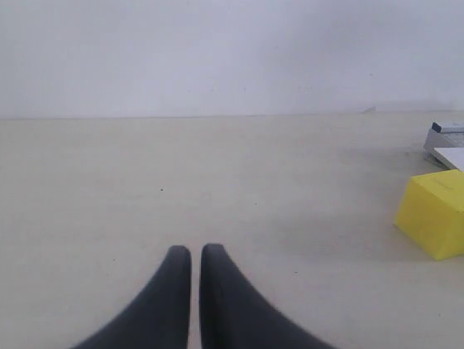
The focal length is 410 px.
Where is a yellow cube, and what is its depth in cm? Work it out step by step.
Location: (429, 215)
Opposite edges: (429, 174), (429, 253)
Apparent size = 253 - 174 = 79 px
True size ≈ 7.8 cm
Depth = focal length × true size / apparent size = 410 × 7.8 / 79 = 40.5 cm
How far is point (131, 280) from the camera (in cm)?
36.3
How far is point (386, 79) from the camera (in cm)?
67.8
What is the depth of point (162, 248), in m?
0.401
